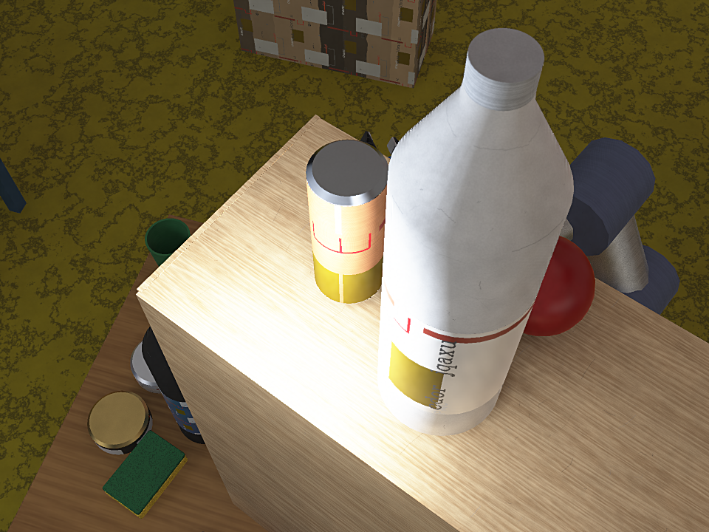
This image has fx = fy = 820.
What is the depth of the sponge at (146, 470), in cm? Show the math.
True size ~ 9.9 cm
Edges: (121, 504), (168, 443)
Size in pixels = sqrt((168 - 121)**2 + (504 - 443)**2) = 77 px
Distance = focal length * true size / size in pixels = 820 * 9.9 / 77 = 105.4 cm
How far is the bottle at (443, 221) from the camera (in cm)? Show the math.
True size ~ 8.4 cm
Edges: (386, 200), (549, 261)
Size in pixels = sqrt((549 - 386)**2 + (261 - 200)**2) = 174 px
Distance = focal length * true size / size in pixels = 820 * 8.4 / 174 = 39.6 cm
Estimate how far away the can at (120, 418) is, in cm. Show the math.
True size ~ 8.5 cm
Edges: (97, 444), (140, 397)
Size in pixels = sqrt((140 - 97)**2 + (444 - 397)**2) = 64 px
Distance = focal length * true size / size in pixels = 820 * 8.5 / 64 = 108.9 cm
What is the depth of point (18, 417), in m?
2.15
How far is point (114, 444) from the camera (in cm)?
112.4
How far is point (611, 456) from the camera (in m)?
0.56
